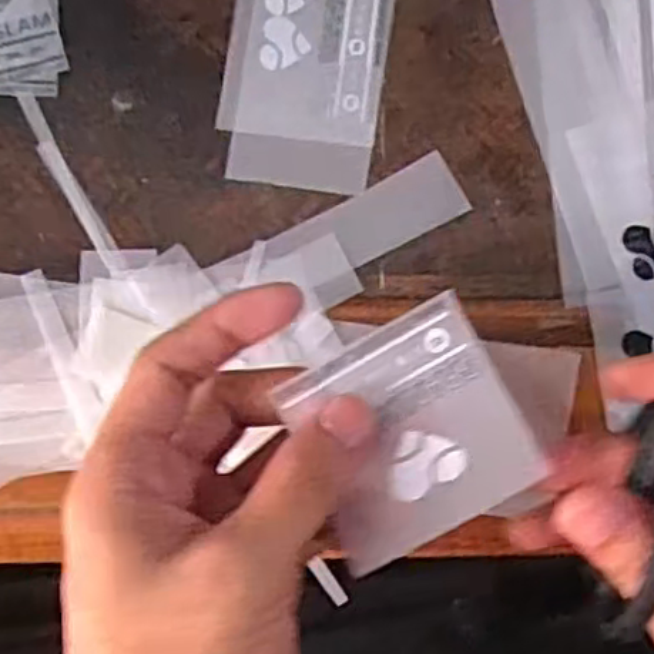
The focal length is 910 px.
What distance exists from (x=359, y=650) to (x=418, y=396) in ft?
0.54

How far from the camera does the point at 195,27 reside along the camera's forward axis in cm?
41.1

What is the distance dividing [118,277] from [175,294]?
23 mm

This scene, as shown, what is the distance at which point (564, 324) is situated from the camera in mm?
357

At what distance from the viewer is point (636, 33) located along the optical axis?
36.8 centimetres

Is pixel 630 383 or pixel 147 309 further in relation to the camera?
pixel 147 309

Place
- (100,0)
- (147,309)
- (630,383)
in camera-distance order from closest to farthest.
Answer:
(630,383) < (147,309) < (100,0)

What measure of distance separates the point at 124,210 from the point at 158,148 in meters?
0.03

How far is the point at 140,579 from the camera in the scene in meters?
0.24

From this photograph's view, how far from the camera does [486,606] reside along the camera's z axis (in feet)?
1.29

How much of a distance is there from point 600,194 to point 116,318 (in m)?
0.20

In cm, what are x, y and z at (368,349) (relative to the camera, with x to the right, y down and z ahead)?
(1.3, 0.7, 27.0)

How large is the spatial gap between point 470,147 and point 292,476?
0.20 metres

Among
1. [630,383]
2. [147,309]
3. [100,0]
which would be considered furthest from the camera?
[100,0]

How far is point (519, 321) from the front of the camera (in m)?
0.36

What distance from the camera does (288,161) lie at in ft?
1.22

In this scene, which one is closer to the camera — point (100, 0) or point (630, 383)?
point (630, 383)

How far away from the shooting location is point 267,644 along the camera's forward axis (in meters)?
0.23

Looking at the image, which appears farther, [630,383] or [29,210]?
[29,210]

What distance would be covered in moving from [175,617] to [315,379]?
0.250 ft

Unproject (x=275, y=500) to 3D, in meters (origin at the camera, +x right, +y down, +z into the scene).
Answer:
(-0.013, 0.047, 0.245)

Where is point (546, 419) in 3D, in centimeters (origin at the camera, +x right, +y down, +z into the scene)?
(8.7, 3.7, 35.2)

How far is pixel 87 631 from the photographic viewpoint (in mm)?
241
